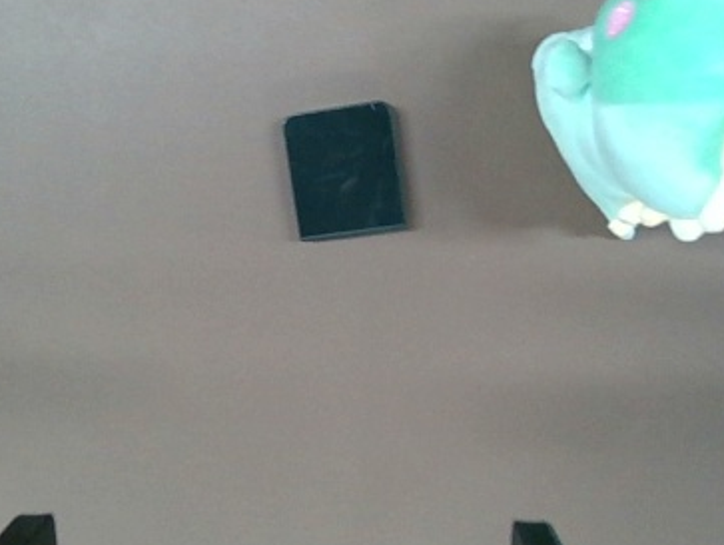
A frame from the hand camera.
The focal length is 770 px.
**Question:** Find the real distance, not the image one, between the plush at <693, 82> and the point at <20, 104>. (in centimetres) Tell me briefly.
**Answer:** Somewhere around 42.3 cm.

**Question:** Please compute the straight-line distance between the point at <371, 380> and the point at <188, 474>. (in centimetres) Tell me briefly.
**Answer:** Approximately 15.6 cm.

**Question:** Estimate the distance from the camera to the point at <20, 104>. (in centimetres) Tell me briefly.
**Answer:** 52.0 cm.

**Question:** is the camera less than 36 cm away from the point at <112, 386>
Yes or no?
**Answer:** No.

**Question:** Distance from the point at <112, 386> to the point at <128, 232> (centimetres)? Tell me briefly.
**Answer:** 11.5 cm or so.

